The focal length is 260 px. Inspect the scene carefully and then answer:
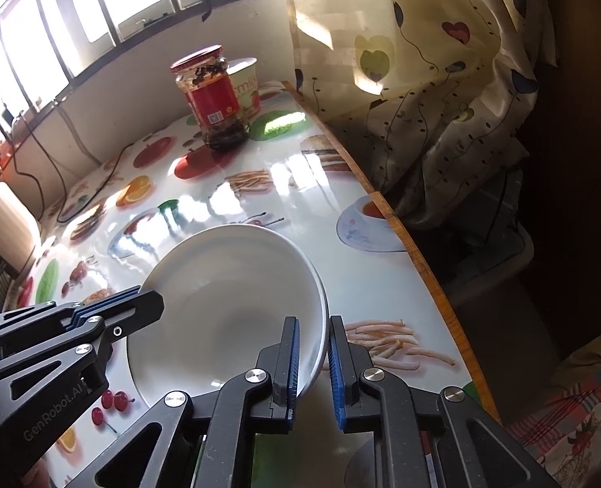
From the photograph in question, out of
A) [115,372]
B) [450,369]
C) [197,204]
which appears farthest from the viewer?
[197,204]

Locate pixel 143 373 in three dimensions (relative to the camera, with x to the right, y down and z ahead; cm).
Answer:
(-8.5, 6.8, 10.9)

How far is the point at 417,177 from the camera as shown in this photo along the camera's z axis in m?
0.385

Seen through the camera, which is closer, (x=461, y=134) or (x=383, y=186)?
(x=461, y=134)

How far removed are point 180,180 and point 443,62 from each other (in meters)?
0.420

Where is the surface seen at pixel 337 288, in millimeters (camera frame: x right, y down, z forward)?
(25, 30, 173)

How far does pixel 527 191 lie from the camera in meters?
0.481

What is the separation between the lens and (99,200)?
1.140ft

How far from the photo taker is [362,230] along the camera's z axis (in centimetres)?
19.6

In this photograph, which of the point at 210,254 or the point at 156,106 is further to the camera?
the point at 156,106

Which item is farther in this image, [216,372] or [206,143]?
[206,143]

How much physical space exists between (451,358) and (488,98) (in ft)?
1.202

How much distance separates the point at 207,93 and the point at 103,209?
24.6 cm

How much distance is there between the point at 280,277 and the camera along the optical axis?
0.439 feet

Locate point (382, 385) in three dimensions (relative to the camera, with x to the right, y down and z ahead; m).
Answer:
(0.025, 0.043, 0.069)

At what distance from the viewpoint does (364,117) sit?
38.8cm

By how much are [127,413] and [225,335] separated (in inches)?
4.77

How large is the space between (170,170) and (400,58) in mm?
360

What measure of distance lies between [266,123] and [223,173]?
11.1 centimetres

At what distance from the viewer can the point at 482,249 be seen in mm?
480

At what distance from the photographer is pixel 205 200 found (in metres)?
0.263

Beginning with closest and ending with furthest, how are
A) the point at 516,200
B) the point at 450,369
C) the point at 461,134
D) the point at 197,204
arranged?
the point at 450,369, the point at 197,204, the point at 461,134, the point at 516,200

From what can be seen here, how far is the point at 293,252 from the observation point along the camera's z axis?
12.5 cm
